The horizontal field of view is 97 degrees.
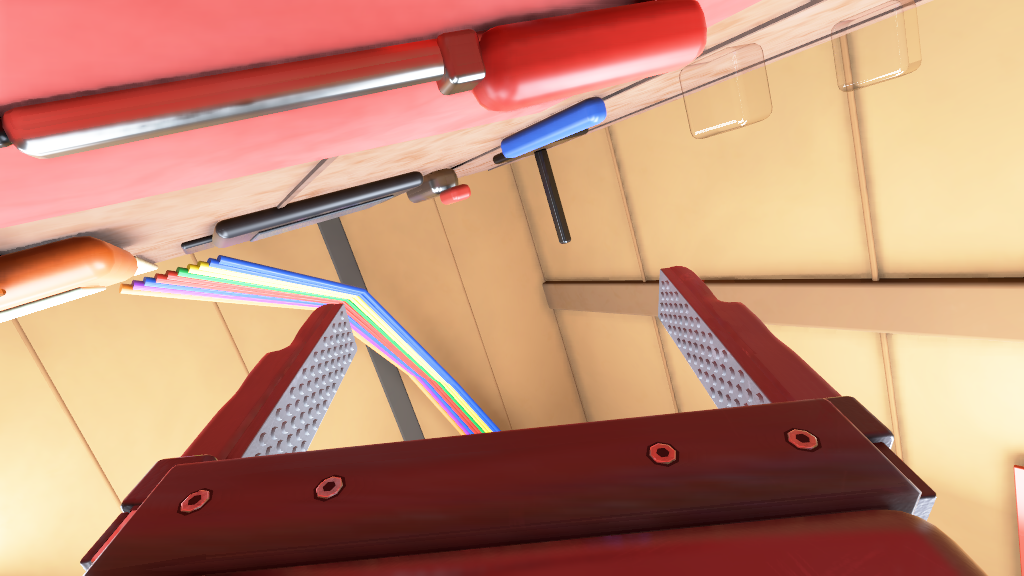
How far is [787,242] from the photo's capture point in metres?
0.922

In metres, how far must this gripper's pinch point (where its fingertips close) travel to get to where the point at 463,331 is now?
1.275

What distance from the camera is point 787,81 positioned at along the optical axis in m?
0.820

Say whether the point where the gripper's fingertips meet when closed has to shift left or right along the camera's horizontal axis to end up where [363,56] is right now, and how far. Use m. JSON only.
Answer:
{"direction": "left", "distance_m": 0.028}

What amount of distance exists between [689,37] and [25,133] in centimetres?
14.2

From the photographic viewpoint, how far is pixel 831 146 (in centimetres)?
80.4

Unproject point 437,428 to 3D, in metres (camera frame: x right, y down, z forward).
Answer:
(-0.225, 0.425, 1.376)

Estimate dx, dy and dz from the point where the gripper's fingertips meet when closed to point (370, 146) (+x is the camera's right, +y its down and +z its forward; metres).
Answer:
(-0.062, -0.072, 0.043)

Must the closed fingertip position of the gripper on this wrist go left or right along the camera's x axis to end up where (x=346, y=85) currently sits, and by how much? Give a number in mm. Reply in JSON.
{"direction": "left", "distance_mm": 31}

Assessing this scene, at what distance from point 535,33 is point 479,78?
0.054 ft

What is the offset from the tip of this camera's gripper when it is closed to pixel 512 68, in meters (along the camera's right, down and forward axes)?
(0.003, -0.057, -0.062)

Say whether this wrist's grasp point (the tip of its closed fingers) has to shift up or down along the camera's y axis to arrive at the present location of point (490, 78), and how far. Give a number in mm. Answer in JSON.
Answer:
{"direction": "up", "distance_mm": 55}

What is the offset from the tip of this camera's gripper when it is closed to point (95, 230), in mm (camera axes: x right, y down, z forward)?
(-253, -43, 116)

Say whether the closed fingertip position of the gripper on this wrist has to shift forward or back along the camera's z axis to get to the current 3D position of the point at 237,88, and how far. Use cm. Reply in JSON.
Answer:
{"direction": "back", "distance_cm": 7.9}

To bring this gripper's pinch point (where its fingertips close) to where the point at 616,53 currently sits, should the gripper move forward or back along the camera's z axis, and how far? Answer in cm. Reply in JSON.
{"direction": "back", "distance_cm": 5.0}

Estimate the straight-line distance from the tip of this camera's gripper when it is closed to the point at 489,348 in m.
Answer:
1.329

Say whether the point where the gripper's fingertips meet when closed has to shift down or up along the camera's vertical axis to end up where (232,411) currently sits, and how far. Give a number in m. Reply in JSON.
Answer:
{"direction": "down", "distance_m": 0.022}

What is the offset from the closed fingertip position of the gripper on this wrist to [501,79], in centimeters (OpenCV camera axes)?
(0.1, -5.5, -6.1)

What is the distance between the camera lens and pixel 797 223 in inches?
35.20

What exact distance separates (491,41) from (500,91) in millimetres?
10
